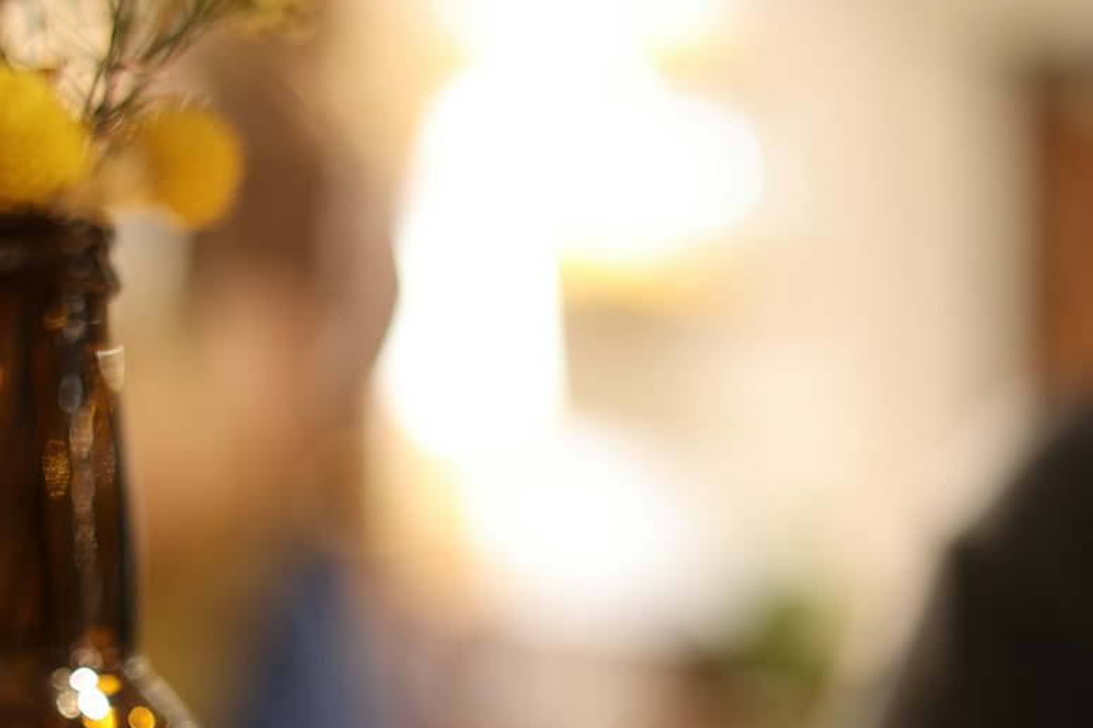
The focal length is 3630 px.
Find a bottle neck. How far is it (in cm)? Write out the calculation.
Location: (42, 458)
Edge pixels: (38, 652), (42, 217)
Span in pixels = sqrt((42 - 38)^2 + (652 - 217)^2) = 435 px
True span: about 8.6 cm
Distance = focal length * true span / span in pixels = 3630 * 8.6 / 435 = 71.8 cm
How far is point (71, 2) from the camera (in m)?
0.725
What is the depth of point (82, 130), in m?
0.706
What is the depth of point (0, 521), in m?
0.721
